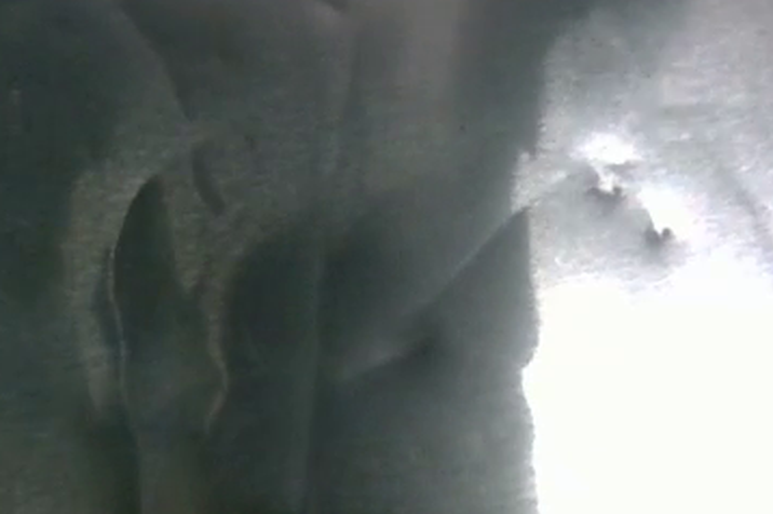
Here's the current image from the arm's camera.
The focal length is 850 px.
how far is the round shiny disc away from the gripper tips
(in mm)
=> 94mm.
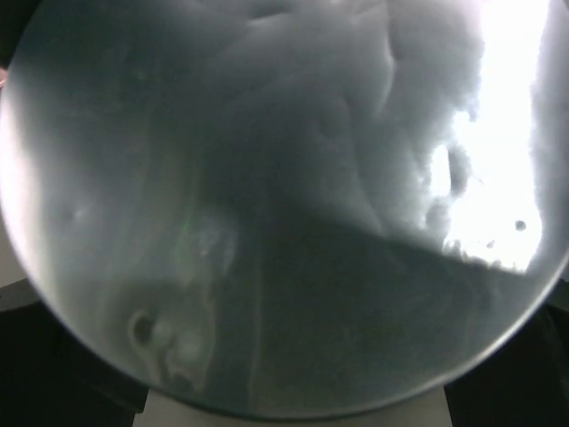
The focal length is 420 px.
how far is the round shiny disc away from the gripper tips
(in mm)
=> 96mm.
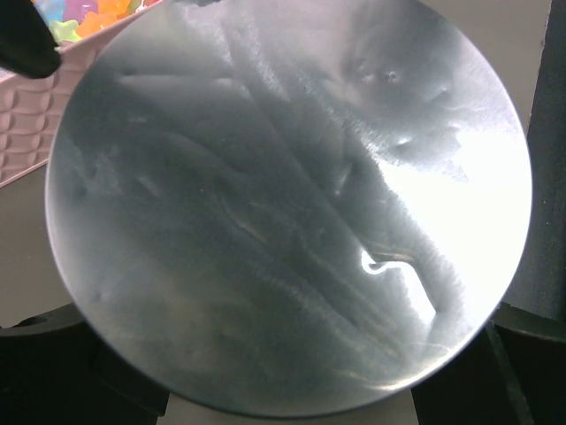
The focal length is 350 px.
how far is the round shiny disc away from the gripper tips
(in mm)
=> 93mm.
